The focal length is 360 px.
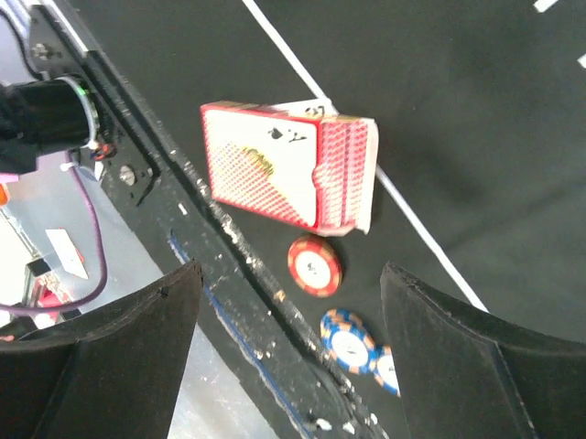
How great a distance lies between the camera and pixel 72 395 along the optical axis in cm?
6.3

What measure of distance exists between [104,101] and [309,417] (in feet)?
1.170

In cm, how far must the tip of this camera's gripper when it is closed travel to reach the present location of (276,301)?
18.0

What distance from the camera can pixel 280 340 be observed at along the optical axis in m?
0.326

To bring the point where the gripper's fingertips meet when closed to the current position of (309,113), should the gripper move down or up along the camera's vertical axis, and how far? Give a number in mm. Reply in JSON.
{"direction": "up", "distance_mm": 83}

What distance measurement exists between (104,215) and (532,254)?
43.3 centimetres

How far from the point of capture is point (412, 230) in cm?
20.0

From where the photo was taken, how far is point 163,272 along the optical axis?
1.297ft

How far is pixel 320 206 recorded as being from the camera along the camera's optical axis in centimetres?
20.6

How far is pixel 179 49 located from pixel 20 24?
0.251 m

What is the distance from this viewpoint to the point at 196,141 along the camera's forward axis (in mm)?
278

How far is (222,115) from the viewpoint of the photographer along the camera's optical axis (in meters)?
0.221

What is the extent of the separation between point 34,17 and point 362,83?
34.4 centimetres

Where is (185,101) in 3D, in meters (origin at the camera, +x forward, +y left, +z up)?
(0.268, 0.081, 0.092)

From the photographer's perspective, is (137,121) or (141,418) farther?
(137,121)

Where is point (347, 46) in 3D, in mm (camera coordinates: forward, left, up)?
(181, -27, 90)

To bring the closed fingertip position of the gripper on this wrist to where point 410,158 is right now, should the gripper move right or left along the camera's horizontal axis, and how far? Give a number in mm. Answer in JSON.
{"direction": "right", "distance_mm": 62}

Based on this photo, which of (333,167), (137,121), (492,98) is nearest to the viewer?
(492,98)

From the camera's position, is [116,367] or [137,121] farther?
[137,121]

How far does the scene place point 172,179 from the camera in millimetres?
326

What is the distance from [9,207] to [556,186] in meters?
0.826

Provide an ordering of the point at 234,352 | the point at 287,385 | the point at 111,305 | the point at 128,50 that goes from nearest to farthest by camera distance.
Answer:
the point at 111,305, the point at 128,50, the point at 287,385, the point at 234,352

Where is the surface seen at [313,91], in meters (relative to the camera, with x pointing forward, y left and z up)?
(0.202, -0.011, 0.074)

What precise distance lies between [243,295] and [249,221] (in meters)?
0.087

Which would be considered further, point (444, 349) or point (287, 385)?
point (287, 385)

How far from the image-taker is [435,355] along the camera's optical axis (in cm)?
9.1

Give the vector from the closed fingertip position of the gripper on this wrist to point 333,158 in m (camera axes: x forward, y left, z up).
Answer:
(0.042, -0.023, 0.054)
